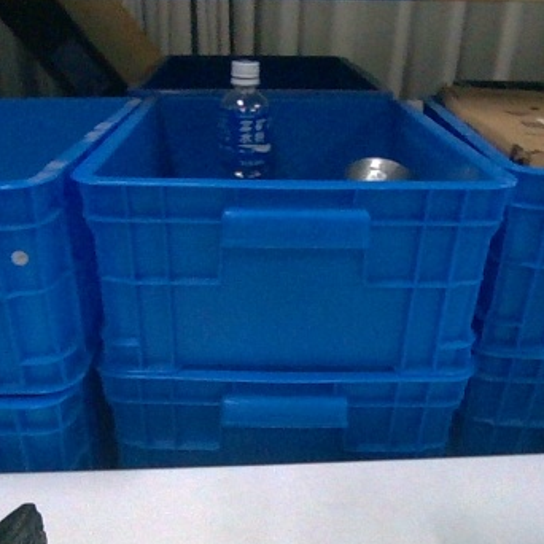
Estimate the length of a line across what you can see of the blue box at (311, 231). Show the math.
True size ≈ 29.1 cm
Endpoints: (92, 230), (491, 233)
Size in the image = √((491 − 92)² + (233 − 230)²) = 399 px
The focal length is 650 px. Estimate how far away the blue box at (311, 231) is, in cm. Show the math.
Distance from the camera = focal length × true size ÷ size in the image = 650 × 29.1 ÷ 399 = 47.4 cm
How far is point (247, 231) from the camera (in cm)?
44.7
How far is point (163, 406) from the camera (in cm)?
54.1
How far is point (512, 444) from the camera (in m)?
0.61
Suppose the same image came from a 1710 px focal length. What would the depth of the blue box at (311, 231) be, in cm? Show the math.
Distance from the camera = focal length × true size ÷ size in the image = 1710 × 29.1 ÷ 399 = 124.7 cm
